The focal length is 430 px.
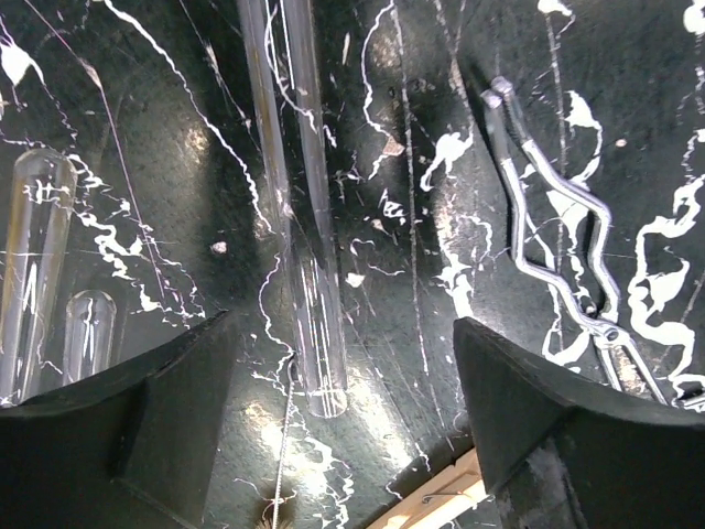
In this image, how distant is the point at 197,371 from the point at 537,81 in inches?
4.94

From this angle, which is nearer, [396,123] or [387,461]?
[396,123]

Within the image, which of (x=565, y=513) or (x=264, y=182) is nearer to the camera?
(x=565, y=513)

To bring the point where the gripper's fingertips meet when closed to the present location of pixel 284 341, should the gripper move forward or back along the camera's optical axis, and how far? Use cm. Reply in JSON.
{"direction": "forward", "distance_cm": 2.1}

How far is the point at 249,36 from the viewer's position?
0.12 m

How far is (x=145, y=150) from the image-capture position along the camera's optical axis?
129 mm

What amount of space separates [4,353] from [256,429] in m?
0.10

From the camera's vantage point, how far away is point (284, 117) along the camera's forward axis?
12.7cm

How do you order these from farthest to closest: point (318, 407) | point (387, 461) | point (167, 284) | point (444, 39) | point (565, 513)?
point (387, 461) > point (318, 407) > point (167, 284) > point (444, 39) > point (565, 513)

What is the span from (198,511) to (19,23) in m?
0.14

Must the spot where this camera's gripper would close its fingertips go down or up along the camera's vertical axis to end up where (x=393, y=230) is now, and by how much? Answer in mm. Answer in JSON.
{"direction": "up", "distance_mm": 32}

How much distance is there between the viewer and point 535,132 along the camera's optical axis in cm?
13.5

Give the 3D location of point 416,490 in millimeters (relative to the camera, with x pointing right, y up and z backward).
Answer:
(33, -118, -226)

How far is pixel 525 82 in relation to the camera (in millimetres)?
127

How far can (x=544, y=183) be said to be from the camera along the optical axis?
14.4cm

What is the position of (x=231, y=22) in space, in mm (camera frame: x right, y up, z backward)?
(-33, 66, -114)

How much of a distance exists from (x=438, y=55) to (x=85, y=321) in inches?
6.00

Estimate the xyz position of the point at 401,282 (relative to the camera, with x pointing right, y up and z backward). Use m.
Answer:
(0.018, -0.005, -0.160)

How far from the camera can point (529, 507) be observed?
0.287ft

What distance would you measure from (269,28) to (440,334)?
12.3 cm

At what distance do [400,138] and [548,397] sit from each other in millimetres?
86

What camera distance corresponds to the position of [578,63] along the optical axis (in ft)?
0.41

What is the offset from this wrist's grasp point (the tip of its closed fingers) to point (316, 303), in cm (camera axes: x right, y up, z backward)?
(-1.2, 0.6, -1.3)

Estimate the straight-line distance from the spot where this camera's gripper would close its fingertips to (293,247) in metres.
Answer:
0.03

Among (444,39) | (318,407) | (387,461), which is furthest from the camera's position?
(387,461)

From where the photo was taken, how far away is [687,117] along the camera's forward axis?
0.14m

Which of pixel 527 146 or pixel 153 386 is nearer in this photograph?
pixel 153 386
